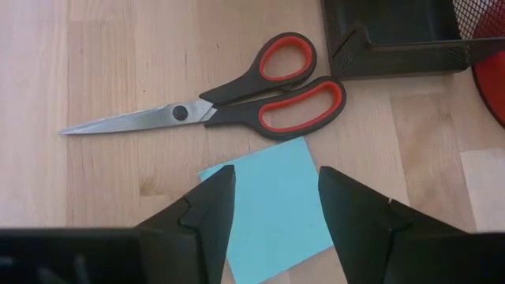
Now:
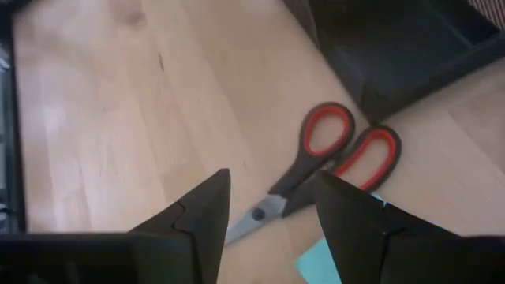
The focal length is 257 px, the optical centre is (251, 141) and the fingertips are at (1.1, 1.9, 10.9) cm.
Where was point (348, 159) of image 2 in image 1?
[294, 97]
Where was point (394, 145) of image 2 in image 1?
[338, 103]
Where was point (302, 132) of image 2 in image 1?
[262, 51]
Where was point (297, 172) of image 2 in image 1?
[238, 89]
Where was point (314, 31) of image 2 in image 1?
out of view
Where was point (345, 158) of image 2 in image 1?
[291, 94]
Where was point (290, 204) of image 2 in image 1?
[218, 117]
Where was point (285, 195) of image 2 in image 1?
[216, 106]
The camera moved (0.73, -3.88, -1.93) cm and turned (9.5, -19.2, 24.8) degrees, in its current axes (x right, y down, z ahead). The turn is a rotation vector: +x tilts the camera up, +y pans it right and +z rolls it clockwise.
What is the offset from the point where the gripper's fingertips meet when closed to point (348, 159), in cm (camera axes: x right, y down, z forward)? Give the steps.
Same point in image 1: (294, 97)
Lens distortion: small
Without the rotation = (294, 97) rotated by (-9.5, 19.2, -24.8) degrees = (370, 102)
Parallax in y = 102 - 159 = -57 px
Pixels from centre = 102 - 141 = -39 px
Depth = (focal length * move down - pixels from centre * move ahead) / parallax = (257 * (-3.88) - (-39) * (-1.93)) / (-57) = (-997.16 - 75.27) / (-57) = -1072.43 / (-57) = 18.8 cm
Right of the camera = (x - centre x) * depth / focal length = (348 - 251) * 18.8 / 257 = 7.1 cm
Down from the camera = (y - centre y) * depth / focal length = (159 - 141) * 18.8 / 257 = 1.3 cm
Offset = (right, down, depth) - fingertips = (7.1, 1.3, 18.8) - (1.1, 1.9, 10.9) = (6.0, -0.6, 7.9) cm
Between the fingers? no
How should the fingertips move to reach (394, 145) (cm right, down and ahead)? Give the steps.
Same point in image 1: (338, 103)
Lens distortion: small
Without the rotation = (338, 103) rotated by (-9.5, 19.2, -24.8) degrees = (424, 84)
Parallax in y = 84 - 145 = -61 px
Pixels from centre = 84 - 141 = -57 px
Depth = (focal length * move down - pixels from centre * move ahead) / parallax = (257 * (-3.88) - (-57) * (-1.93)) / (-61) = (-997.16 - 110.01) / (-61) = -1107.17 / (-61) = 18.2 cm
Right of the camera = (x - centre x) * depth / focal length = (394 - 251) * 18.2 / 257 = 10.1 cm
Down from the camera = (y - centre y) * depth / focal length = (145 - 141) * 18.2 / 257 = 0.3 cm
Offset = (right, down, depth) - fingertips = (10.1, 0.3, 18.2) - (1.1, 1.9, 10.9) = (9.0, -1.6, 7.3) cm
Between the fingers? no
